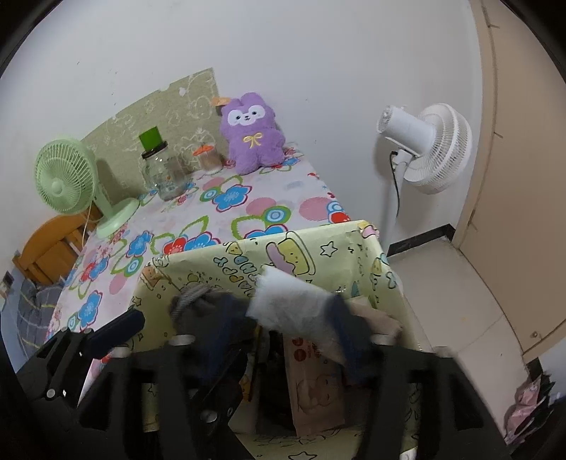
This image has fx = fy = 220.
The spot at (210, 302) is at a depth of 13.5 centimeters.
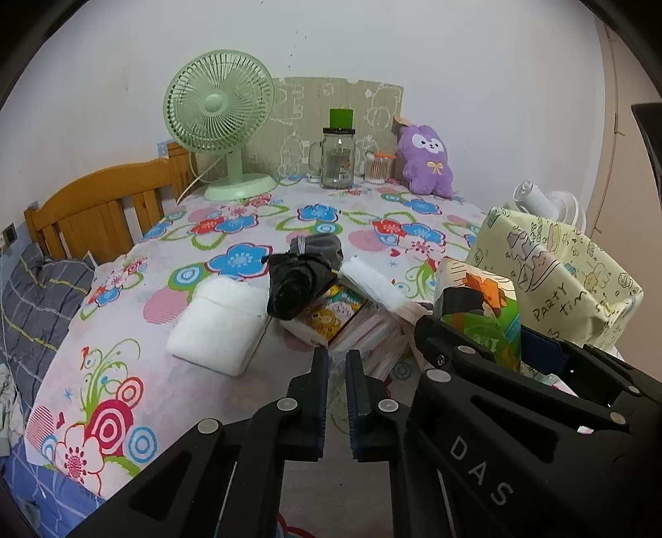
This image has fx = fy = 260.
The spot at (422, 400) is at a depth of 6.2 centimeters.
